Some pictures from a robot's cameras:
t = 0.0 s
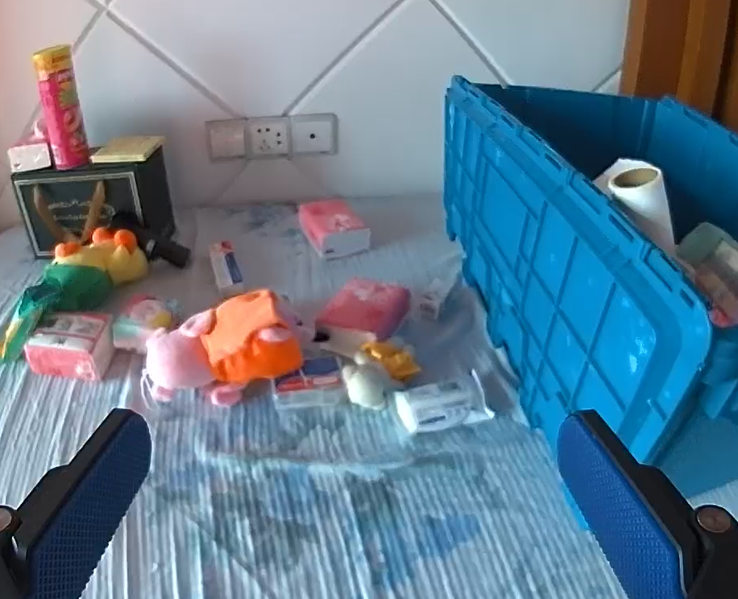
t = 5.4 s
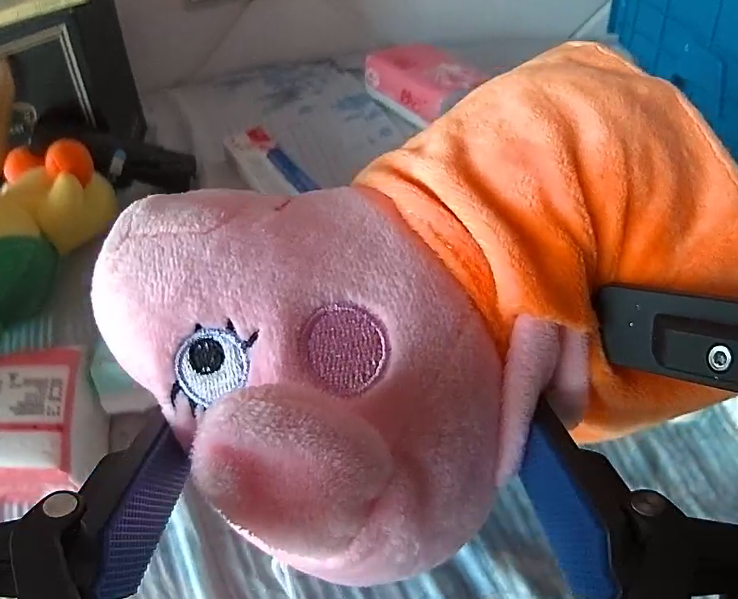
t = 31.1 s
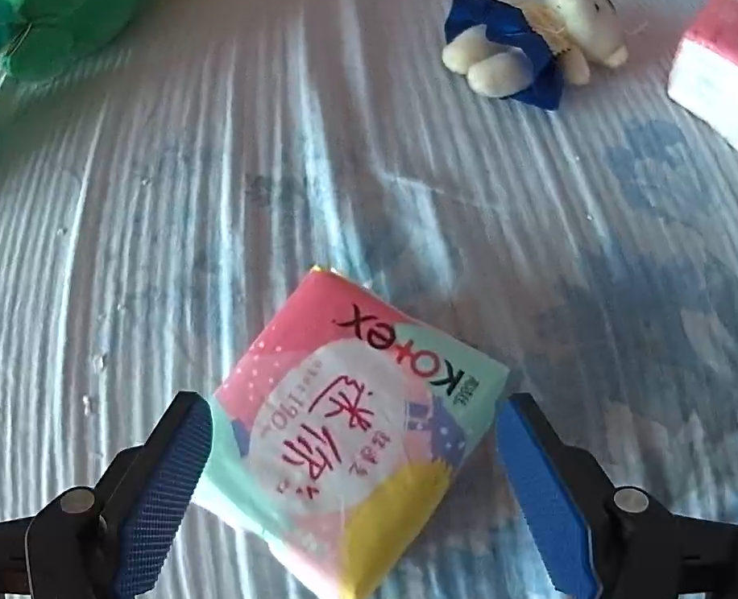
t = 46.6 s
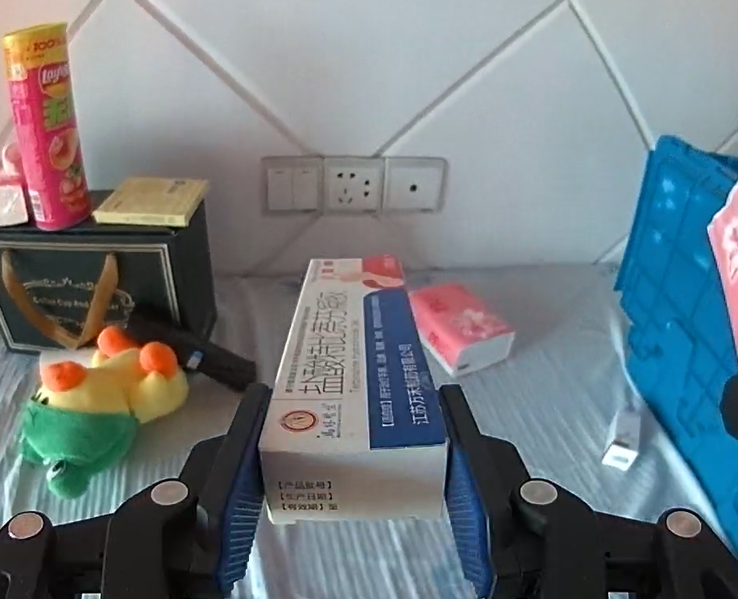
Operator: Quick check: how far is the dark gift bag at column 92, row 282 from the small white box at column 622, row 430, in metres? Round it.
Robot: 0.56 m.
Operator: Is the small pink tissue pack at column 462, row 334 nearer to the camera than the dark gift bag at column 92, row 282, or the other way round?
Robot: The dark gift bag.
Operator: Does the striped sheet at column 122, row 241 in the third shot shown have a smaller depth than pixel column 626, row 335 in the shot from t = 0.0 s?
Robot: Yes.
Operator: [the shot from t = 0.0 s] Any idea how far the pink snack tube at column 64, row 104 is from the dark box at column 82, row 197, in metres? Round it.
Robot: 0.16 m.
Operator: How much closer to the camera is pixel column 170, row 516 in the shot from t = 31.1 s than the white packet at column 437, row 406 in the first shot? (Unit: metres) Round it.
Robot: 0.44 m.
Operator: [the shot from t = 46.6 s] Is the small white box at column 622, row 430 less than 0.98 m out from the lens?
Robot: Yes.
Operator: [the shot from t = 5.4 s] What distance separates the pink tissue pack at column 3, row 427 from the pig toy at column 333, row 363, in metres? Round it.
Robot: 0.21 m.
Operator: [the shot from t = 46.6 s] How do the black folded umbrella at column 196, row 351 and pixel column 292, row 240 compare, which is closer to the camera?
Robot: The black folded umbrella at column 196, row 351.
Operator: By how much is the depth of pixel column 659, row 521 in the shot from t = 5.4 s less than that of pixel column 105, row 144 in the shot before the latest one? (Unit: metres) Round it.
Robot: 0.17 m.
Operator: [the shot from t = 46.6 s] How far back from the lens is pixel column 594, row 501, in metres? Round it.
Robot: 0.41 m.
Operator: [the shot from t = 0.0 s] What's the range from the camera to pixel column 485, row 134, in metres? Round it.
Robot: 0.50 m.
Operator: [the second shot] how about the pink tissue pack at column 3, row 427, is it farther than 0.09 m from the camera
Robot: Yes.
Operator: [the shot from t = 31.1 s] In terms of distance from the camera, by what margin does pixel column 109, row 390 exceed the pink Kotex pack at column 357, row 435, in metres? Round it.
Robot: 0.05 m.
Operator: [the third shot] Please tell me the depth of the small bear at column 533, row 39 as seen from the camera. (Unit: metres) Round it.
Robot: 0.20 m.
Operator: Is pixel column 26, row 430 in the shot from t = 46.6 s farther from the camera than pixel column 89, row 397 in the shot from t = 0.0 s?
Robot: No.
